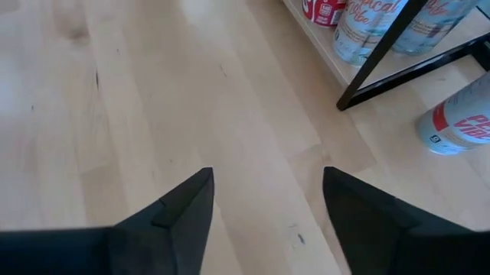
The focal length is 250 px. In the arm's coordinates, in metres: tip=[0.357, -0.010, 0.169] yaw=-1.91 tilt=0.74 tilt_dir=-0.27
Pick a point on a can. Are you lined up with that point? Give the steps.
Can: pixel (453, 126)
Spot straight below the gripper: (265, 213)
Offset right in the image ≈ 0.187 m
Offset up in the image ≈ 0.077 m
Image right, in the arm's axes = (cos(yaw), sin(yaw)) = (cos(-1.91), sin(-1.91)) = (-0.333, -0.943)
Image up, in the arm's axes = (-sin(yaw), cos(yaw)) = (0.943, -0.333)
Move = offset right · image right + offset up · image up = 0.187 · (-0.333, -0.943) + 0.077 · (0.943, -0.333) = (0.010, -0.202) m
Target = tip + move = (0.357, -0.010) + (0.010, -0.202) = (0.367, -0.212) m
Length of the move = √(0.010² + (-0.202)²) = 0.202 m
Lined up (within 0.02 m)? 0.202 ≥ 0.02, so no
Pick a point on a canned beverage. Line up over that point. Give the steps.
Canned beverage: pixel (442, 12)
Spot straight below the gripper: (265, 213)
Offset right in the image ≈ 0.167 m
Offset up in the image ≈ 0.167 m
Image right, in the arm's axes = (cos(yaw), sin(yaw)) = (cos(-1.91), sin(-1.91)) = (-0.333, -0.943)
Image up, in the arm's axes = (-sin(yaw), cos(yaw)) = (0.943, -0.333)
Move = offset right · image right + offset up · image up = 0.167 · (-0.333, -0.943) + 0.167 · (0.943, -0.333) = (0.102, -0.213) m
Target = tip + move = (0.357, -0.010) + (0.102, -0.213) = (0.459, -0.223) m
Length of the move = √(0.102² + (-0.213)²) = 0.236 m
Already lined up (within 0.02 m)? 0.236 ≥ 0.02, so no
